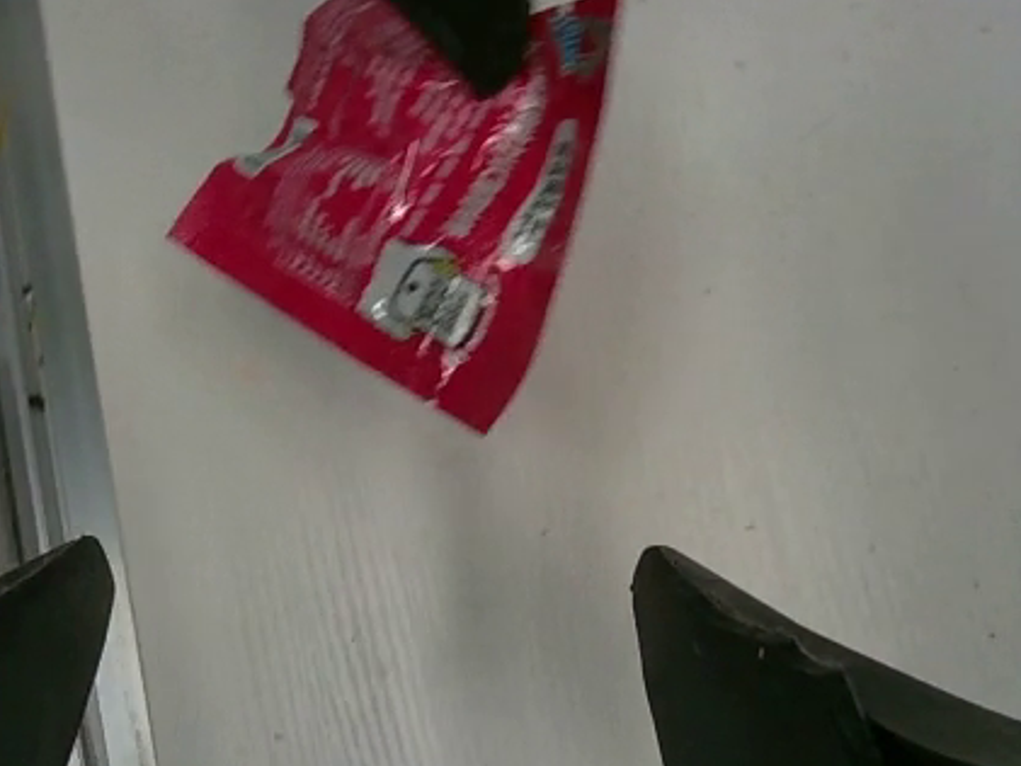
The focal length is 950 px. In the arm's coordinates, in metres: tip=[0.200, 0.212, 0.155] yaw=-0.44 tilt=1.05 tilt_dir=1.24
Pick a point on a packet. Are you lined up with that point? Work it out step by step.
Packet: pixel (401, 219)
Going straight down, the gripper lands at: (481, 587)
Offset right in the image ≈ -0.006 m
Offset up in the image ≈ 0.078 m
Image right, in the arm's axes = (cos(yaw), sin(yaw)) = (cos(-0.44), sin(-0.44)) = (0.905, -0.426)
Image up, in the arm's axes = (-sin(yaw), cos(yaw)) = (0.426, 0.905)
Move = offset right × image right + offset up × image up = -0.006 × (0.905, -0.426) + 0.078 × (0.426, 0.905) = (0.028, 0.073) m
Goal = tip + move = (0.200, 0.212) + (0.028, 0.073) = (0.228, 0.285) m
Length of the move = √(0.028² + 0.073²) = 0.078 m
Lined up (within 0.02 m)? 0.078 ≥ 0.02, so no
